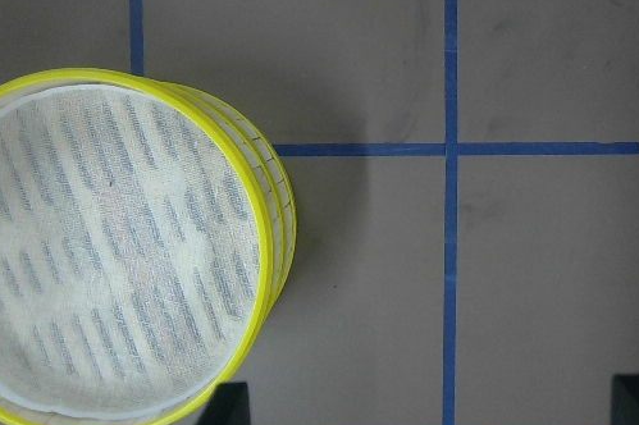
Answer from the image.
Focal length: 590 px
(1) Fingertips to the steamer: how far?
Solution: 28.6 cm
